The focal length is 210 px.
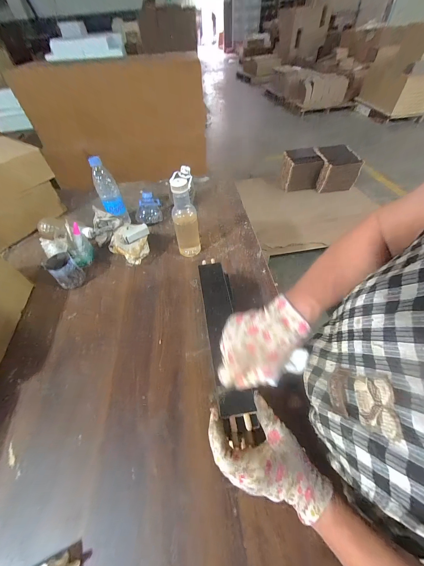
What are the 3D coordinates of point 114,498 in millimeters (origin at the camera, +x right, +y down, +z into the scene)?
(-145, 319, 318)

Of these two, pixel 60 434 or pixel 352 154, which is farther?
pixel 352 154

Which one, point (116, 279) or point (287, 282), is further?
point (287, 282)

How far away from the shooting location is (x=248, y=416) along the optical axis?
286 millimetres

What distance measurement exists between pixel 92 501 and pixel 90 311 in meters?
0.35

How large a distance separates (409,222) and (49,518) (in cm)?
61.4

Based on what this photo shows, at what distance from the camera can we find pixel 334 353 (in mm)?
265

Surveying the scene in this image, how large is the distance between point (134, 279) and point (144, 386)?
0.929 feet

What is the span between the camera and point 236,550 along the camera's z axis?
28.4cm

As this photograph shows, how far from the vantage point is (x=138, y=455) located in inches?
13.71

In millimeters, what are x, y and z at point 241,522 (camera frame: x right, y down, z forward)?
(42, 336, 300)

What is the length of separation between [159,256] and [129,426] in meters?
0.43

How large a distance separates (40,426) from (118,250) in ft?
1.29

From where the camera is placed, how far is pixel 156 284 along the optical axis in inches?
22.68

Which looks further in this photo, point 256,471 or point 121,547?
point 121,547

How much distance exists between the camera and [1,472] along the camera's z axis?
0.34 m

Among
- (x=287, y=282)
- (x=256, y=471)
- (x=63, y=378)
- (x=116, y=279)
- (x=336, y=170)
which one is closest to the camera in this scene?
(x=256, y=471)

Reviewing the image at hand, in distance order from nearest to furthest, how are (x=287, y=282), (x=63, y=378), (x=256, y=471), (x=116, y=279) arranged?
(x=256, y=471) < (x=63, y=378) < (x=116, y=279) < (x=287, y=282)

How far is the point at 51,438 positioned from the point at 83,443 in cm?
5.8

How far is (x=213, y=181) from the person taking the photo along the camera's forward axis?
2.869 feet

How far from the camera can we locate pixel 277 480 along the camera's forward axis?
0.24 metres

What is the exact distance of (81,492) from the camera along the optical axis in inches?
12.63

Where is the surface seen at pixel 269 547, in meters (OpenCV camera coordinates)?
(0.076, 0.350, 0.284)
